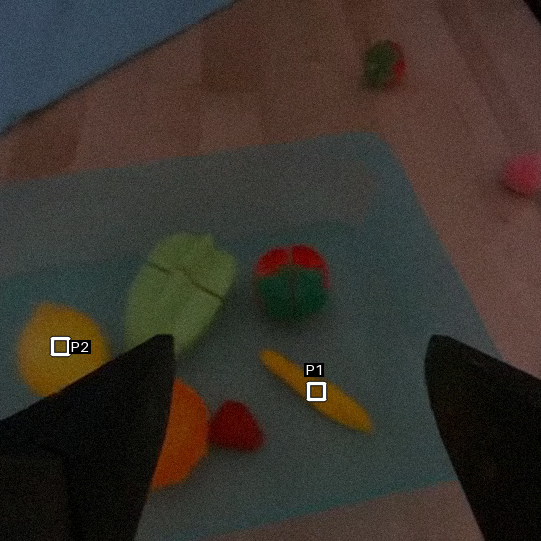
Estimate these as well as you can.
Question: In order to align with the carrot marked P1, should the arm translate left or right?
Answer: right

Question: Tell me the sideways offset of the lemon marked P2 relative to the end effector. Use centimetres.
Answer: left by 9.9 cm

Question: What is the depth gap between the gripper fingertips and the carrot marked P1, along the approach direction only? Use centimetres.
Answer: 11.8 cm

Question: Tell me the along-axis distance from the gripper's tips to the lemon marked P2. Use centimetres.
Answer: 10.6 cm

